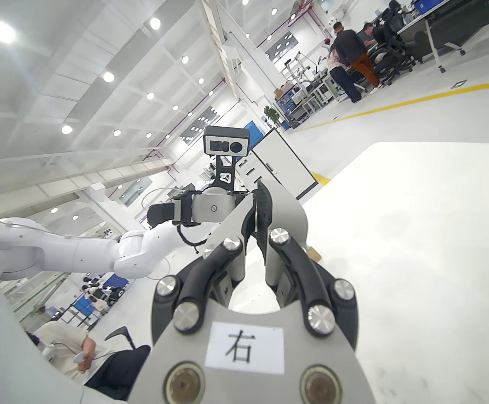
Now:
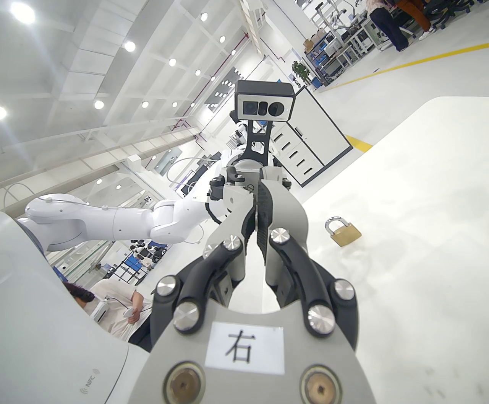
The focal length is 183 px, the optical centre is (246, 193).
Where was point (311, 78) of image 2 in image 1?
[280, 121]
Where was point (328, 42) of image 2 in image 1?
[295, 92]
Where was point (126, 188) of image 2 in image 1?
[84, 219]
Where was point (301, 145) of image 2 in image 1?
[272, 179]
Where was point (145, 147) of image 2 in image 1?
[111, 176]
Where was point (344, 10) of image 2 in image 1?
[309, 67]
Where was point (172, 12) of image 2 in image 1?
[153, 52]
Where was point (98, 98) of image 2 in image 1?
[66, 123]
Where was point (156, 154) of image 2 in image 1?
[123, 183]
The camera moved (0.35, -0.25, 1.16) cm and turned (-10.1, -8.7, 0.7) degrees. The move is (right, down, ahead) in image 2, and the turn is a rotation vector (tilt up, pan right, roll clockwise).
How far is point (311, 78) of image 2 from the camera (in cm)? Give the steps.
In image 1: (280, 121)
Lens distortion: small
Without the rotation = (280, 121) rotated by (10.1, 8.7, -0.7) degrees = (313, 76)
Disparity in x = 313 - 311 = 2 px, too small to triangulate
Estimated depth ≈ 580.7 cm
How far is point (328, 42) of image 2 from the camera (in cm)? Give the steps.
In image 1: (295, 92)
Lens distortion: too large to triangulate
Estimated depth ≈ 494.0 cm
